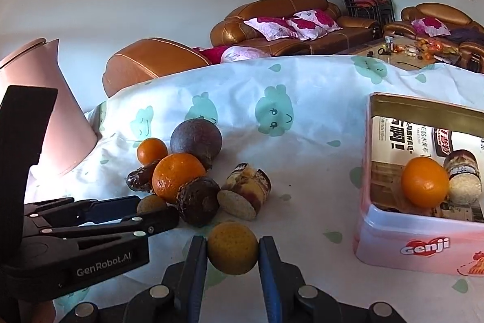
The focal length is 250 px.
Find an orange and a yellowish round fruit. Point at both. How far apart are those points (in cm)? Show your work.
Orange: at (425, 180), depth ≈ 13.3 cm
Yellowish round fruit: at (233, 248), depth ≈ 11.1 cm
Offset across the image ≈ 13.6 cm
Depth offset = 13.3 - 11.1 = 2.2 cm
Distance = √(offset across the image² + depth offset²) = √(13.6² + 2.2²) = 13.8 cm
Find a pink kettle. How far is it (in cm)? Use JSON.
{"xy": [69, 138], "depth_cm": 33.5}
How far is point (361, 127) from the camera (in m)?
0.232
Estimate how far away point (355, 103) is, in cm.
22.9
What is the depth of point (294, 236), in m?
0.165
